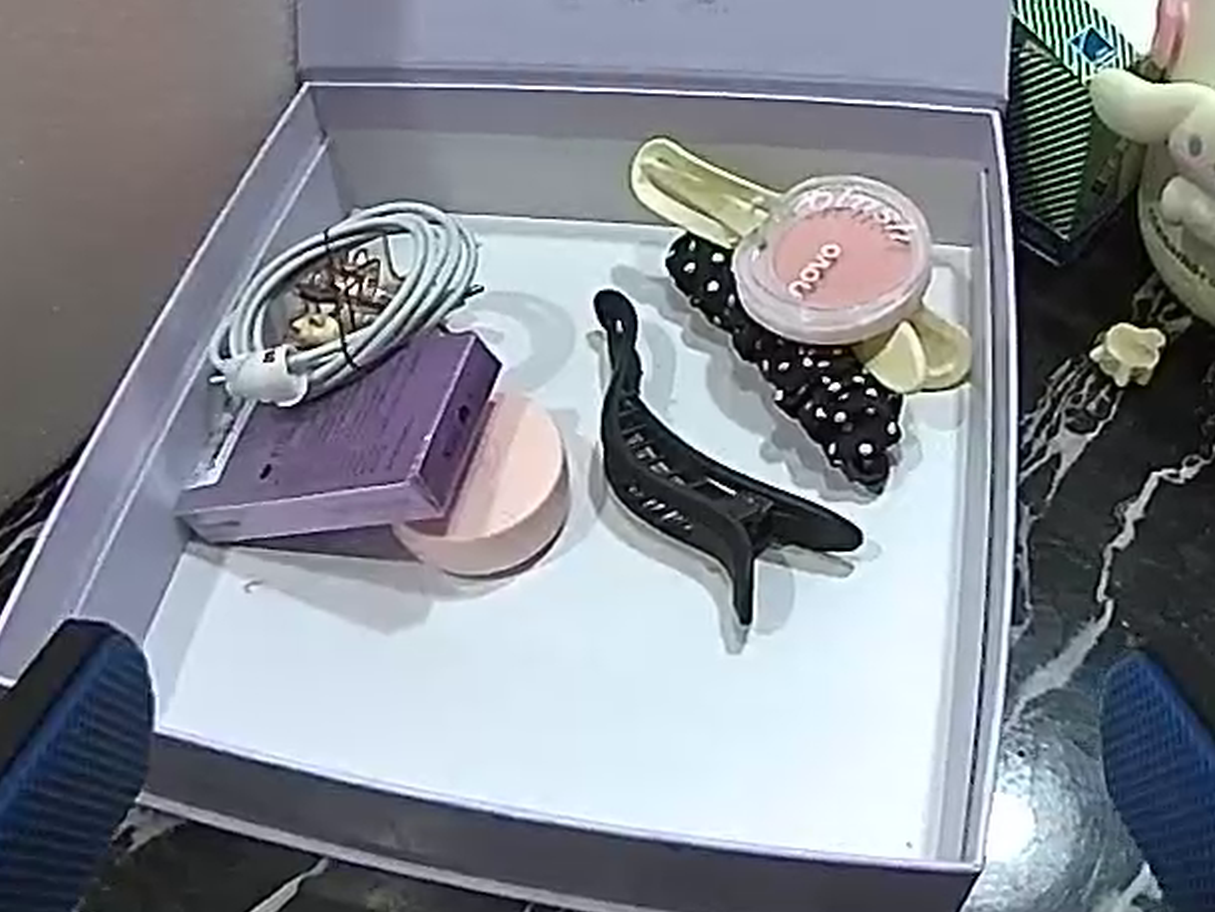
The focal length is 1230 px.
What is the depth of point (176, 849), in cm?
27.0
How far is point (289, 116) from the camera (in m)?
0.38
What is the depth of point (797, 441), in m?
0.34
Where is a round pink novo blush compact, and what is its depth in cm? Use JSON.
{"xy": [837, 261], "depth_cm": 33.0}
